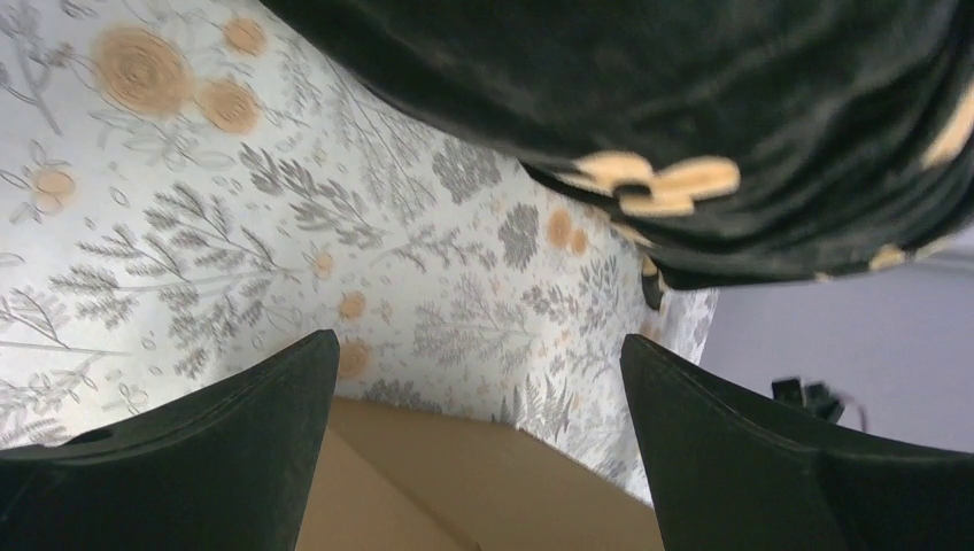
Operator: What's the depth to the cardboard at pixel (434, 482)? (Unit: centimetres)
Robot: 24.4
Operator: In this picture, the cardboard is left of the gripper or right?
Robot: left
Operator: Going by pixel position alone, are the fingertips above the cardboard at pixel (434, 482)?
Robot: yes
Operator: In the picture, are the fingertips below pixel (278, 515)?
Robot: no
